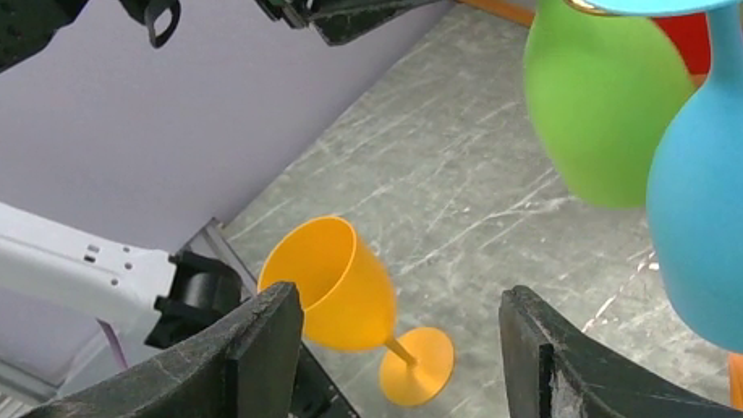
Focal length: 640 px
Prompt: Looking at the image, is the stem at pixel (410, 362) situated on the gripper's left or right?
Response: Left

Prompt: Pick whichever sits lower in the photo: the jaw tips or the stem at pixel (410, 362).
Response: The stem at pixel (410, 362)

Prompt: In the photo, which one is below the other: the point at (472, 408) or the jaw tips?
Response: The point at (472, 408)

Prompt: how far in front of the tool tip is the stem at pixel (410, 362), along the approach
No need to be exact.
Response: 7in

